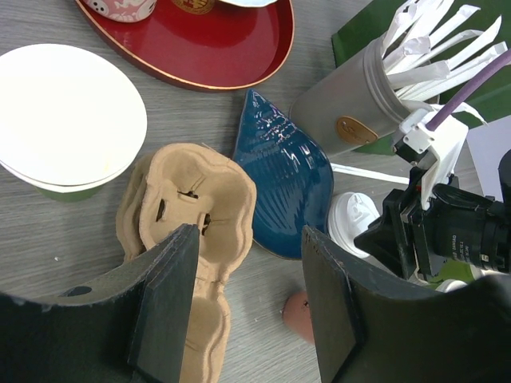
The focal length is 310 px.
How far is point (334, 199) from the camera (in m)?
0.44
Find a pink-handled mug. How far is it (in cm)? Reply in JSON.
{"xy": [124, 11], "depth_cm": 32.0}
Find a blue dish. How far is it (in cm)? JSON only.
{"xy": [286, 163], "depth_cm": 39.7}
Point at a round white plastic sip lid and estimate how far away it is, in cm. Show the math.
Location: (73, 117)
Edges: (73, 47), (73, 185)
Apparent span = 185 − 47 = 138 px
Physical span ≈ 8.4 cm
Distance = focal length × physical span / apparent span = 310 × 8.4 / 138 = 18.9 cm
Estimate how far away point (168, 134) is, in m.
0.35
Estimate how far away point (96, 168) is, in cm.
18.5
